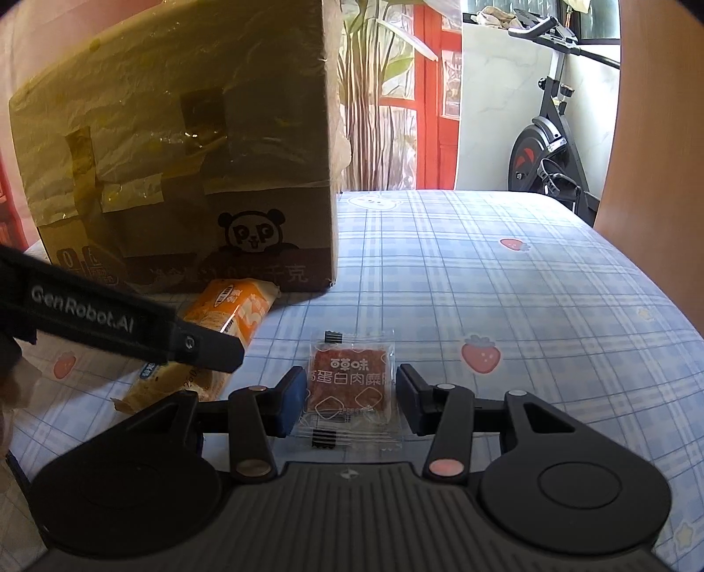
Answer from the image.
What depth would a depth sensor at the camera report for pixel x=504, y=257? Use millimeters. Roughly is fine. Answer: 266 mm.
What's the distance from my viewpoint to pixel x=144, y=77? Use millimeters. Roughly is fine. Answer: 140 mm.
From where this photo was taken, how far away is pixel x=285, y=130? Use millimeters. Roughly is fine. Answer: 168 mm.
In this picture, how far from the camera is pixel x=574, y=171? Use millimeters. Roughly is fine. Answer: 839 mm.
How much further from the camera does pixel x=465, y=90 appear to be than pixel x=231, y=232? Use millimeters. Roughly is fine. Answer: 1034 mm.
Now find how far pixel x=144, y=77 is from pixel x=231, y=232. Use millimeters. Roughly is fine. Answer: 124 mm.
